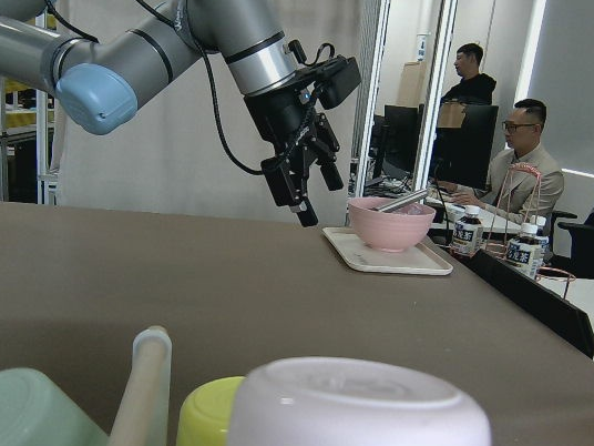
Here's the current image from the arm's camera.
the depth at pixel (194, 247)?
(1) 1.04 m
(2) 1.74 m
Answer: 1
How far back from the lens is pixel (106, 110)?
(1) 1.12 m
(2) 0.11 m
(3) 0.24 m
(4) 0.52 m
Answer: 4
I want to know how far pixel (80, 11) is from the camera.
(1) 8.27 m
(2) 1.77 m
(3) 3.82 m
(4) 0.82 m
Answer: 2
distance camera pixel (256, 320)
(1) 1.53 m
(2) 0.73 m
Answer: 2
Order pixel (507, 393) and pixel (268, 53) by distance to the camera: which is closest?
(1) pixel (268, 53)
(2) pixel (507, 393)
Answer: 1
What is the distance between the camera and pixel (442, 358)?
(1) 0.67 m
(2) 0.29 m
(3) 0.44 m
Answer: 1
